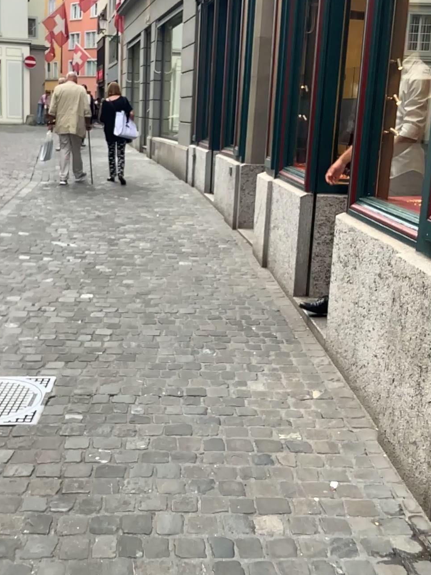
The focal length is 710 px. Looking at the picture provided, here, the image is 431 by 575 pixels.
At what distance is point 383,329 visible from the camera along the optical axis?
2845 mm

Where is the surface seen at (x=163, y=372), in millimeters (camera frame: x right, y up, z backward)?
(-256, -413, -3517)

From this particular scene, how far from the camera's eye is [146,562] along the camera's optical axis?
209cm

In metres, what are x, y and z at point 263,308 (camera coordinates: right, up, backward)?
(0.31, -0.14, -4.64)

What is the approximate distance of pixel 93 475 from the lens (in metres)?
2.54

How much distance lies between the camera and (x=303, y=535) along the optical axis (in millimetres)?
2259

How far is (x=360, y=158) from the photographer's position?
3.52 m

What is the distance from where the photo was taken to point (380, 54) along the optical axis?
11.0 feet

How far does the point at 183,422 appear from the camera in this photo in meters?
2.98

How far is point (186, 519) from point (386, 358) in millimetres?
1001

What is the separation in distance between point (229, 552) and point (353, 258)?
5.31ft

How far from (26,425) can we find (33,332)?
118cm

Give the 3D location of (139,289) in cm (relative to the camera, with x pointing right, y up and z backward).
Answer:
(-52, -1, -493)

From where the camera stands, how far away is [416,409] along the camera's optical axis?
2477 millimetres

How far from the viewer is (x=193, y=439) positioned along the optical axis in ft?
9.31
